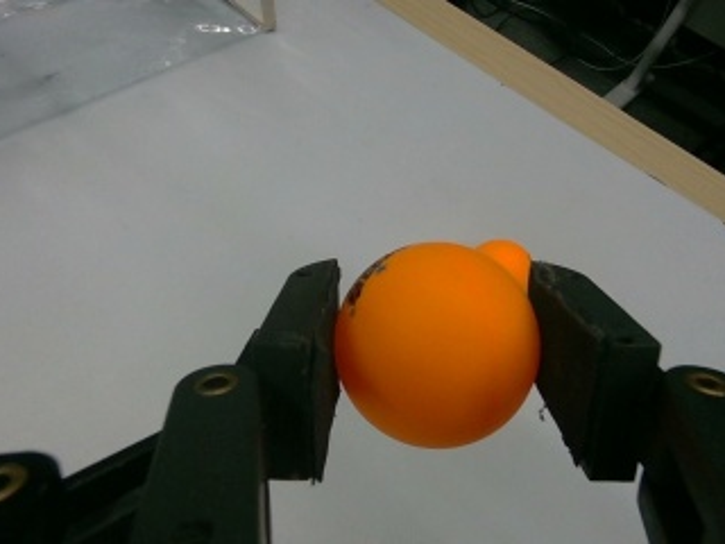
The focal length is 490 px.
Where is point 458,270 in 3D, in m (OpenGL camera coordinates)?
(0.016, 0.000, -0.081)

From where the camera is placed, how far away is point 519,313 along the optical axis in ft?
0.268

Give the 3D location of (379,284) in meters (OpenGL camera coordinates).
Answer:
(0.003, -0.002, -0.085)

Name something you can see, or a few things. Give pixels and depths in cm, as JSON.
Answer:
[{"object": "orange ball", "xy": [438, 343], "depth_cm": 7.6}]

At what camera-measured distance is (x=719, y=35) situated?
1.268 metres

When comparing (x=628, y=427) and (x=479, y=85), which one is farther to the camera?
(x=479, y=85)

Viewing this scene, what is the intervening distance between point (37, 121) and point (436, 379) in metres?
0.338

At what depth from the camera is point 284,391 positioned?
71 mm

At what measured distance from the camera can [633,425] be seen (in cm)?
7.0

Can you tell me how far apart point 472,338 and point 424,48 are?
1.291ft

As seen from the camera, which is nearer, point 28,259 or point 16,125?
point 28,259

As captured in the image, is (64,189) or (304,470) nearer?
(304,470)

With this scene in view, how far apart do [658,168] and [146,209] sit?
396 mm

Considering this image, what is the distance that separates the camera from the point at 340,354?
0.285ft

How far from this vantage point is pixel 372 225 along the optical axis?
0.304 m

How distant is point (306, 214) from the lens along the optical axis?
0.302 metres

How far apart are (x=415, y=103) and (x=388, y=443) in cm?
25.3

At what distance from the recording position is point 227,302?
26.4 cm
